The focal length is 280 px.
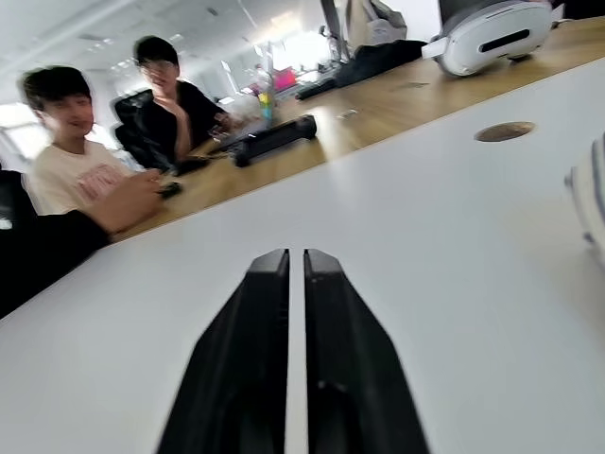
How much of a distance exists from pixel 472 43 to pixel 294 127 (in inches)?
13.62

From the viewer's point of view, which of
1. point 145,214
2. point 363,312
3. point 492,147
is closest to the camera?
point 363,312

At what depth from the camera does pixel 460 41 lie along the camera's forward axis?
1.605 ft

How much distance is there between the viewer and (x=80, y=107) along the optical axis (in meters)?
0.869

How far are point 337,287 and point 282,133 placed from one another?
1.996 ft

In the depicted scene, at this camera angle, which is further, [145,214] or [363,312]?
[145,214]

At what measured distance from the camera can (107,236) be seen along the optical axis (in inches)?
20.05

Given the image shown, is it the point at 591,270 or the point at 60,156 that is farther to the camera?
the point at 60,156

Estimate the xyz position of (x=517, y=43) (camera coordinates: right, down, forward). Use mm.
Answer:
(354, -330, 471)

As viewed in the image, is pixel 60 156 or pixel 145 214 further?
pixel 60 156

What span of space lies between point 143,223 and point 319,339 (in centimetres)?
56.9

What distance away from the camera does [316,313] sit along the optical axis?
0.063m

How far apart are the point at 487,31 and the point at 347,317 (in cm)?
62.4

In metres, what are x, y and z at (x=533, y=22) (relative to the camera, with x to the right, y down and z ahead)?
(0.371, -0.357, 0.454)

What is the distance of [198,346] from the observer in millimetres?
61

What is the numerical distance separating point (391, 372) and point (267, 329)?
0.026 m

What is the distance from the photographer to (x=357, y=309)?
6.4 cm

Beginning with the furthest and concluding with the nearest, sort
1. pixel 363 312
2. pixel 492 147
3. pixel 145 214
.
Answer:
1. pixel 145 214
2. pixel 492 147
3. pixel 363 312

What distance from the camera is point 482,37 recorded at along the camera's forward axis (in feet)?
1.563

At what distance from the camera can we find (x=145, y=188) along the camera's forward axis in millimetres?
556

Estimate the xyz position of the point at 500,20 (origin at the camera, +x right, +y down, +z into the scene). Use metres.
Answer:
(0.320, -0.363, 0.462)

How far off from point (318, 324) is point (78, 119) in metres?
1.136

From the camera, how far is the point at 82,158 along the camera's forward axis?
90.4cm
